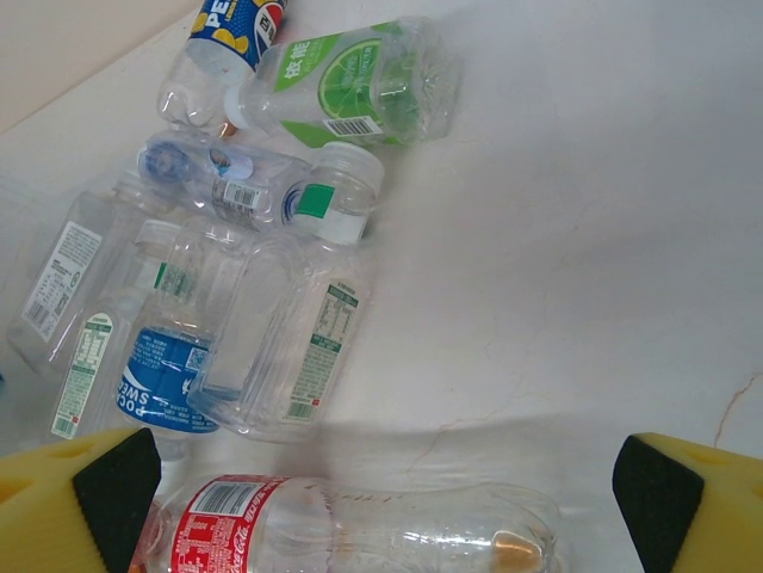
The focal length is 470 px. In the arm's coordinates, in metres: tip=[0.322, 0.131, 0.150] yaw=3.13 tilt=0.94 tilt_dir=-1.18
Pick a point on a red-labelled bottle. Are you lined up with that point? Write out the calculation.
Red-labelled bottle: pixel (359, 530)
Spot straight below the gripper: (529, 461)
Gap right in the image ≈ -0.086 m
Gap up in the image ≈ -0.032 m
Image right, in the arm's axes = (cos(yaw), sin(yaw)) = (cos(3.13), sin(3.13)) = (-1.000, 0.012)
Image up, in the arm's axes = (-sin(yaw), cos(yaw)) = (-0.012, -1.000)
Move = gap right × image right + gap up × image up = -0.086 × (-1.000, 0.012) + (-0.032) × (-0.012, -1.000) = (0.086, 0.031) m
Target = tip + move = (0.322, 0.131) + (0.086, 0.031) = (0.408, 0.162) m
Length of the move = √(0.086² + 0.031²) = 0.091 m
Lined up (within 0.02 m)? 0.091 ≥ 0.02, so no
